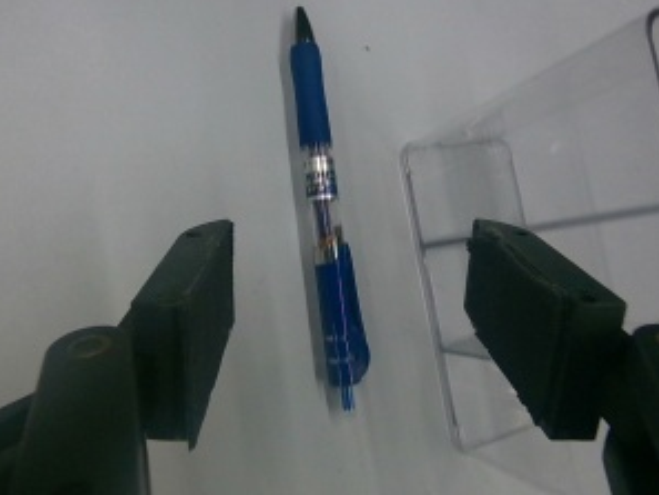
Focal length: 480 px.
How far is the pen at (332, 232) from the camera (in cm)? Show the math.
Physical size: about 14.3 cm
Edge pixels: (307, 15), (353, 408)
Size in the image = sqrt((353 - 307)^2 + (408 - 15)^2) = 396 px
Distance = focal length * physical size / size in the image = 480 * 14.3 / 396 = 17.3 cm
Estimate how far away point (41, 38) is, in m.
0.151
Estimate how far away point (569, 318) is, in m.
0.072
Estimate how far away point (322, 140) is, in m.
0.169
